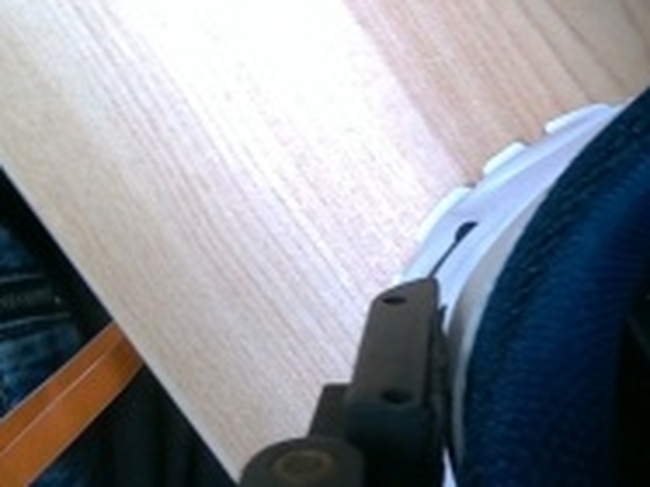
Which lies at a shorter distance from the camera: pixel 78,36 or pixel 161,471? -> pixel 78,36
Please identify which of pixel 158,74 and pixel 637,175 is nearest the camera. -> pixel 637,175
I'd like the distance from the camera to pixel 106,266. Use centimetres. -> 17.5 centimeters
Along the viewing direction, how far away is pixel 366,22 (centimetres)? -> 15.1 centimeters
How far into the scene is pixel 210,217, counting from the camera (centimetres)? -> 16.6 centimeters
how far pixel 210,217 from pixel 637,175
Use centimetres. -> 11.3 centimeters
